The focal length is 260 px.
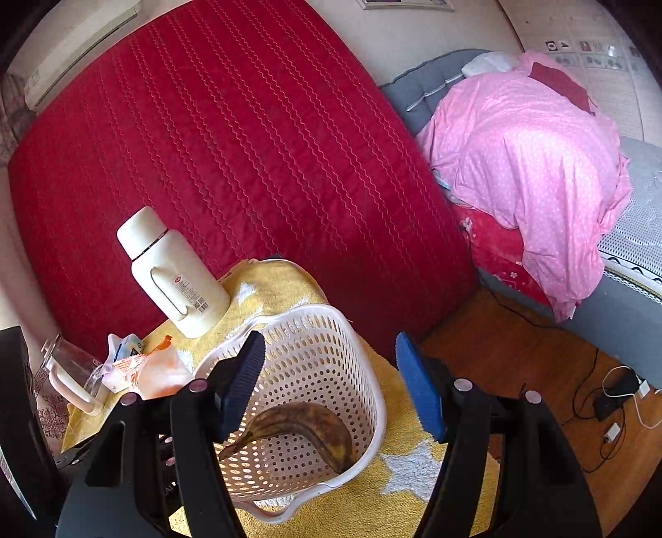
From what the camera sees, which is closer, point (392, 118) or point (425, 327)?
point (392, 118)

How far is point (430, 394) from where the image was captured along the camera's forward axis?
77 millimetres

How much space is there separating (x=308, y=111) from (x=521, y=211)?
0.817m

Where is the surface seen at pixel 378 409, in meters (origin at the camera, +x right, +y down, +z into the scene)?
(0.029, 0.078, 0.128)

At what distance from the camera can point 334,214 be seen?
86.3 centimetres

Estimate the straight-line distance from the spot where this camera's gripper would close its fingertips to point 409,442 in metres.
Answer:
0.121

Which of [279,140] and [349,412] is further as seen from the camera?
[279,140]

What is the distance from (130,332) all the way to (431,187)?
133.4cm

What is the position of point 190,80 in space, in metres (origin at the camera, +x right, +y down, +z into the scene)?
(-0.522, -0.726, 0.659)

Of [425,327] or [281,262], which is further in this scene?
[425,327]

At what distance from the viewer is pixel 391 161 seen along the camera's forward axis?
2.892 ft

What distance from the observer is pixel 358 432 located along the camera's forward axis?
0.175m

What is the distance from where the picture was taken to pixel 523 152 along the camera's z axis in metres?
0.551

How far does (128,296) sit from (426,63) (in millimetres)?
1901

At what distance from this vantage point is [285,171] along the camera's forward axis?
814mm

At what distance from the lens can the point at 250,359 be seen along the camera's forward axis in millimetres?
101

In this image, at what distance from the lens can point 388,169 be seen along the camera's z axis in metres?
0.882

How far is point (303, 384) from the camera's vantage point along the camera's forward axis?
242 millimetres

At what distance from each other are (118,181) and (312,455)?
3.346ft

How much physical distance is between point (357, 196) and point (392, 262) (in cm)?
27.3

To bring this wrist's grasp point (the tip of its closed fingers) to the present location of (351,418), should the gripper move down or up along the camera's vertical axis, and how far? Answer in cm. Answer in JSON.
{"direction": "down", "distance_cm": 8.8}

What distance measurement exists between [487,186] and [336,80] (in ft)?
2.335

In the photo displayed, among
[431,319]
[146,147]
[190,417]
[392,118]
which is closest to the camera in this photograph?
[190,417]

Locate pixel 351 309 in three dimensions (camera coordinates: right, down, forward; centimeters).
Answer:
(8.7, 13.9, 92.7)

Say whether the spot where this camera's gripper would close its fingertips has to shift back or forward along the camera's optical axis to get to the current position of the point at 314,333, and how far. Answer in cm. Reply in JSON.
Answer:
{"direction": "forward", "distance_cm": 10.6}

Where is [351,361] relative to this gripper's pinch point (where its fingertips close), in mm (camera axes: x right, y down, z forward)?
(18, 37, 70)

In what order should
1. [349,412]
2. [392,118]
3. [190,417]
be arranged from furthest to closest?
[392,118] → [349,412] → [190,417]
